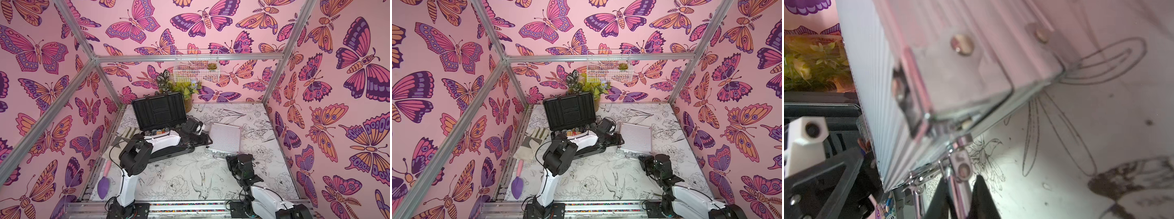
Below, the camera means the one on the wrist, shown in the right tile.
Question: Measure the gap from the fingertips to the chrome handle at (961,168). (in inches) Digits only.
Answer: 1.3

